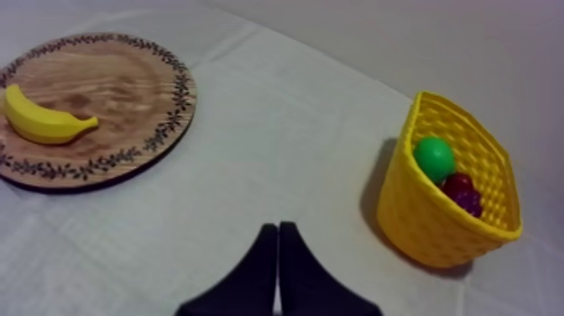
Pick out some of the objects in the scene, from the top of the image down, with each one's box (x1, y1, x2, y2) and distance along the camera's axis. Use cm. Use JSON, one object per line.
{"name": "round wooden board", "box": [0, 33, 196, 189], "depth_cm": 37.3}
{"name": "yellow banana", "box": [5, 85, 98, 145], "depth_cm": 26.1}
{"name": "yellow woven basket", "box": [377, 92, 522, 267], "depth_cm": 29.8}
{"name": "green ball", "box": [414, 137, 455, 184], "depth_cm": 40.9}
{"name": "red toy fruit", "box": [442, 172, 473, 198], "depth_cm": 40.9}

